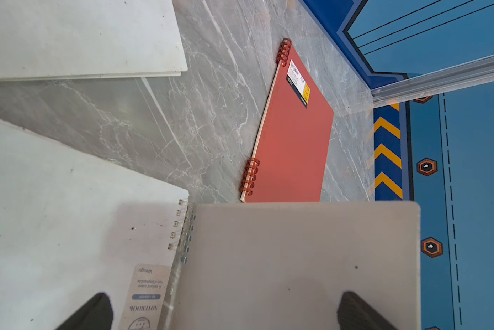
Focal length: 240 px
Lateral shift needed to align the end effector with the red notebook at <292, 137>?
10 centimetres to the right.

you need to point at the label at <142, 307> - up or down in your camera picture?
Down.

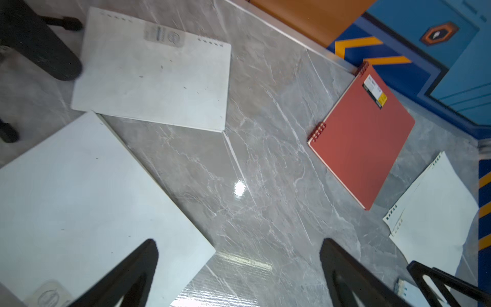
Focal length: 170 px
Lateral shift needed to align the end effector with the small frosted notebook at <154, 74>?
14 centimetres to the left.

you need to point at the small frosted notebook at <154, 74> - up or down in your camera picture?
Up.

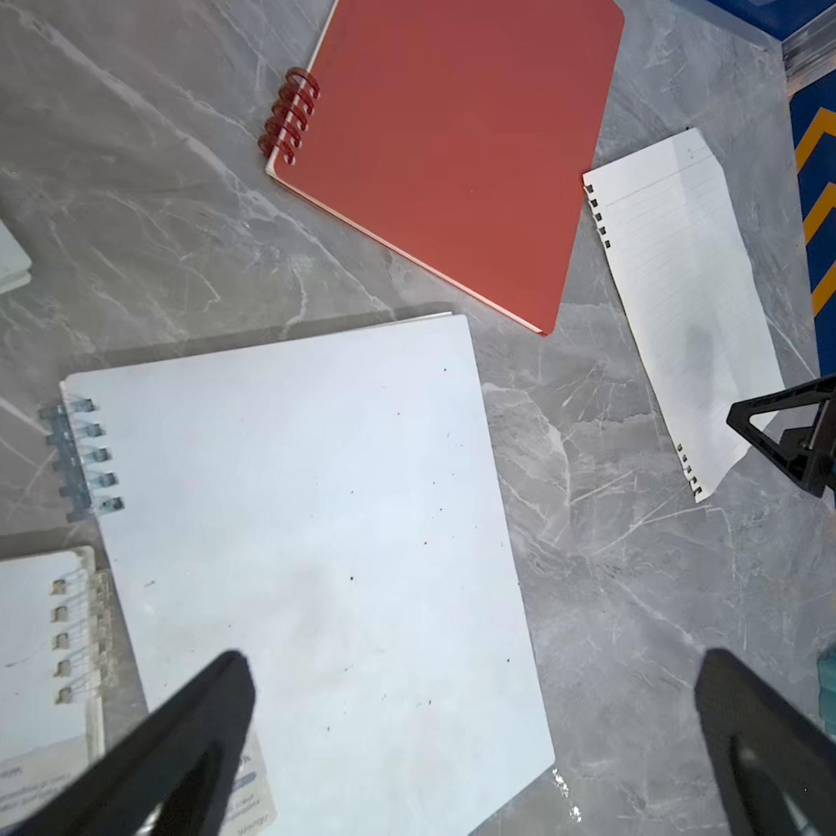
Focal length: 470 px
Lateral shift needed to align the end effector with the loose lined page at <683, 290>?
17 centimetres to the right.

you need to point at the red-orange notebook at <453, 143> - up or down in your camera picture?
Up.

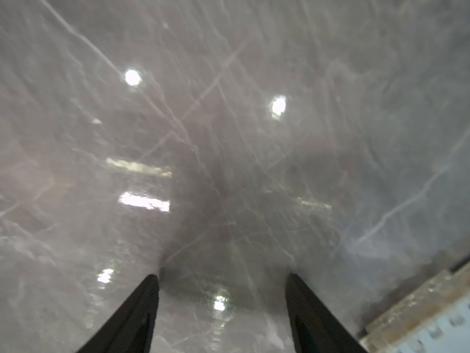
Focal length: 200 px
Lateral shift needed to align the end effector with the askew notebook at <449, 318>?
10 centimetres to the right.

